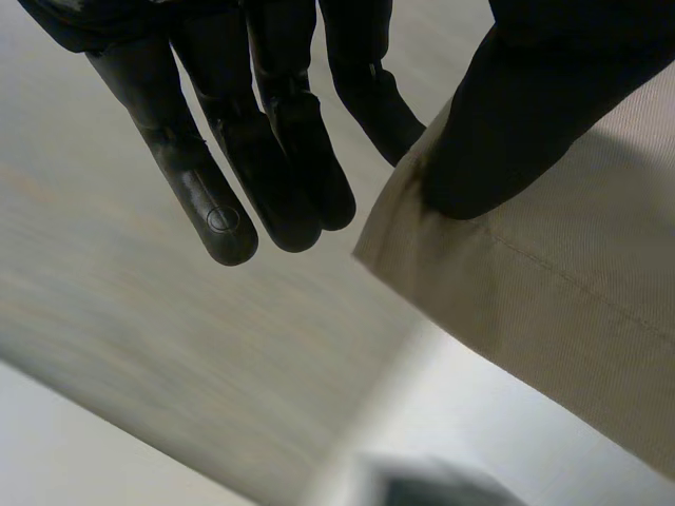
farther item, the point at <423, 431> vs the point at <267, 442>: The point at <267, 442>
the point at <430, 111> camera range: 615mm
spatial distance the point at <423, 431> to the point at <267, 442>: 245mm
camera-to-point at <78, 128> distance: 560mm
the point at <418, 56> camera depth: 606mm
